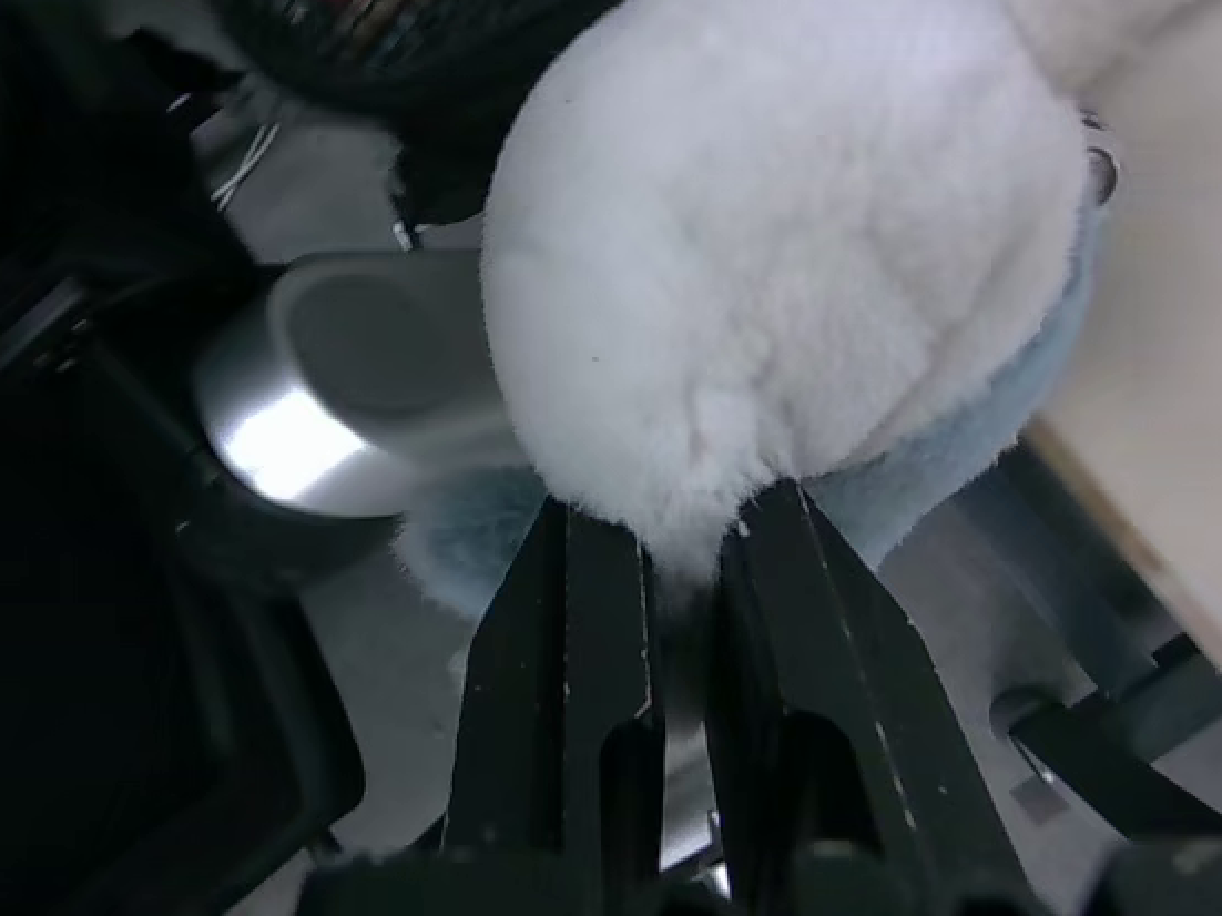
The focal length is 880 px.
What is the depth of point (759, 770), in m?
0.07
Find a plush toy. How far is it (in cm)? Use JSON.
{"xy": [795, 211], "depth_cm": 7.5}
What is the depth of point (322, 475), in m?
0.25
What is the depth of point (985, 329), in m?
0.08
